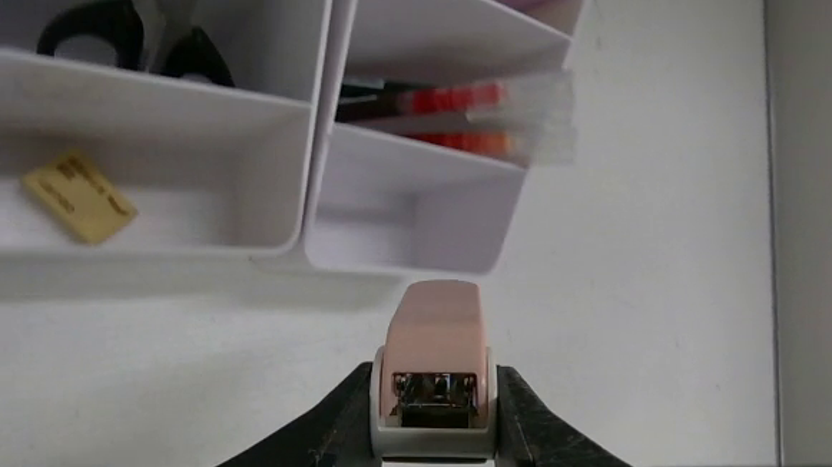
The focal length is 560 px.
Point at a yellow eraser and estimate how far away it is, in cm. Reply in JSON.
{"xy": [75, 191], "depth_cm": 20.7}
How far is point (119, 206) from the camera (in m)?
0.22
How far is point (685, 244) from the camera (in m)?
0.48
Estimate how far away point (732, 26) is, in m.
0.52
